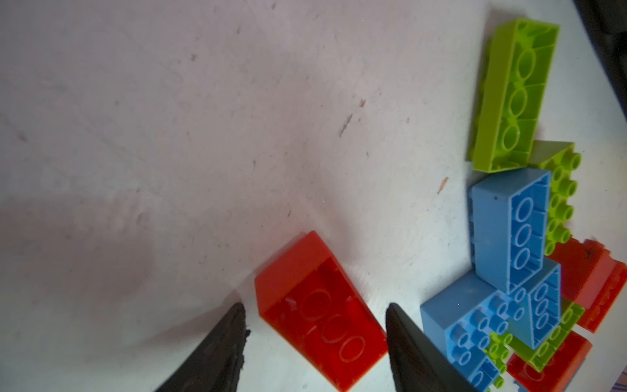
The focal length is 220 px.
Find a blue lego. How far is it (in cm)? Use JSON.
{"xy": [510, 196], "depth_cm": 10.8}
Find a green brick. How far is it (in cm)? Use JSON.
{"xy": [536, 357], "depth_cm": 18.6}
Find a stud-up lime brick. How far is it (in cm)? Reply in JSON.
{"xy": [521, 46], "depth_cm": 10.5}
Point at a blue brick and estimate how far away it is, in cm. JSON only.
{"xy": [469, 311], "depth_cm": 13.1}
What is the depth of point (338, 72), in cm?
8.7
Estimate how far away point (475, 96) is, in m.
0.12
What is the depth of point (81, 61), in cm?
6.1
